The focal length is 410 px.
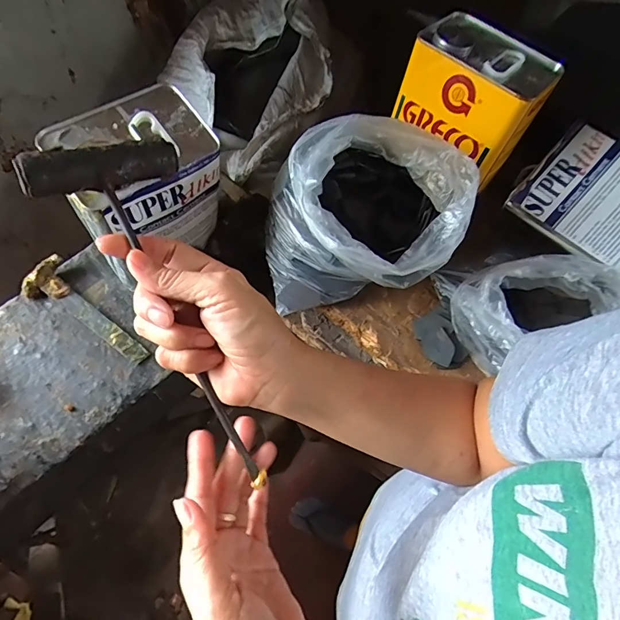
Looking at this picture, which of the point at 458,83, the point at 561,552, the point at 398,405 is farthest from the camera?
the point at 458,83

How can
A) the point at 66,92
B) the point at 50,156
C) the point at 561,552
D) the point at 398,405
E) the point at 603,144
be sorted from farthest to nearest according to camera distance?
the point at 66,92 → the point at 603,144 → the point at 398,405 → the point at 50,156 → the point at 561,552

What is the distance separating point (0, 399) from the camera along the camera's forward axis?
520 millimetres

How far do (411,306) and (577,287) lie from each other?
0.662 ft

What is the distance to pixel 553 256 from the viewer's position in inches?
19.96

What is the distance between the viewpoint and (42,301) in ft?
1.892

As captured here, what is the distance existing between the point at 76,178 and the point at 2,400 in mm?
428

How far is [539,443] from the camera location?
9.81 inches

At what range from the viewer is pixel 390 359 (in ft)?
1.699

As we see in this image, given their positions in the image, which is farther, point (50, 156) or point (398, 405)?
point (398, 405)

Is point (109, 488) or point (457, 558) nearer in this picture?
point (457, 558)

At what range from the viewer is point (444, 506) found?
33.0 cm

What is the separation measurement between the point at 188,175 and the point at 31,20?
532 millimetres

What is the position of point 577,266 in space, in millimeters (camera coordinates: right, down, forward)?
(335, -55, 511)

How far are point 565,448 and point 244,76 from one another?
89.0 centimetres

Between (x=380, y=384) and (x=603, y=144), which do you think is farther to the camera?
(x=603, y=144)

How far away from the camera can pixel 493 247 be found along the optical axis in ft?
1.866

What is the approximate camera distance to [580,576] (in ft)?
0.602

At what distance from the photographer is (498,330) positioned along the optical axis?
49.3 cm

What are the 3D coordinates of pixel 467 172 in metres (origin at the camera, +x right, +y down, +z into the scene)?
(0.175, -0.153, 0.453)

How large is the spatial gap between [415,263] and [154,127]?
318mm

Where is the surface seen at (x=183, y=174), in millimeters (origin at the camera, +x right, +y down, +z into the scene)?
(-134, -143, 431)

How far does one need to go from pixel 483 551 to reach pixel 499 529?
0.016 m
